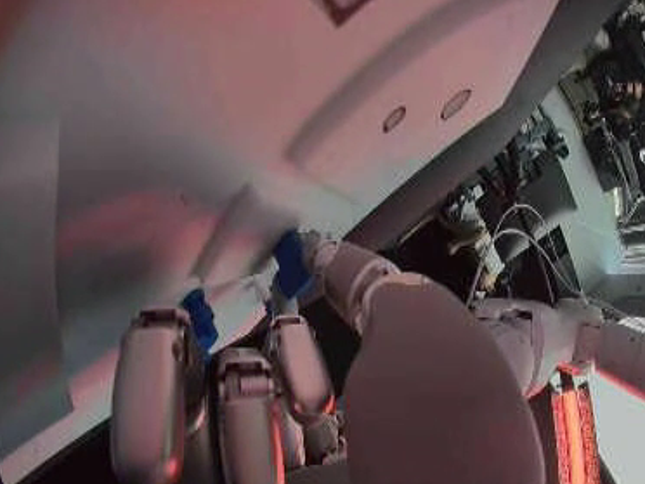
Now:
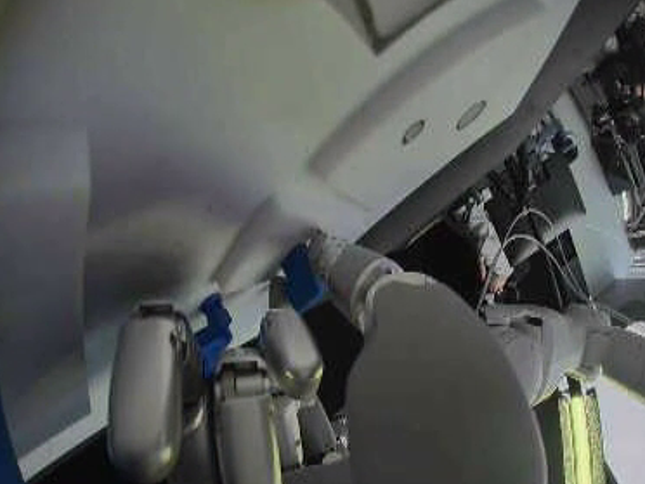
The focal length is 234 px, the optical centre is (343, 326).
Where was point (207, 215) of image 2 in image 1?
[182, 207]
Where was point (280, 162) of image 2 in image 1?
[255, 150]
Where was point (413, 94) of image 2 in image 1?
[391, 79]
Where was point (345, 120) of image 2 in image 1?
[322, 107]
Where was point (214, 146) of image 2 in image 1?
[185, 134]
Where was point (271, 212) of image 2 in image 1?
[250, 204]
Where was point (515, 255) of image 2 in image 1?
[506, 251]
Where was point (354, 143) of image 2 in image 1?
[331, 130]
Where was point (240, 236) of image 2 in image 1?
[218, 229]
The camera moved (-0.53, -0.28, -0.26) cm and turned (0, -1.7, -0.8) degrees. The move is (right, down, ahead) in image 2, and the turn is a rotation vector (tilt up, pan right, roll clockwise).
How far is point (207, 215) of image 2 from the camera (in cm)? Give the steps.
Match in image 1: (182, 207)
Lens distortion: too large to triangulate
Estimated depth ≈ 6.7 cm
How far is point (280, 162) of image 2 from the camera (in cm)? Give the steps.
Match in image 1: (255, 150)
Lens distortion: too large to triangulate
Estimated depth ≈ 7.0 cm
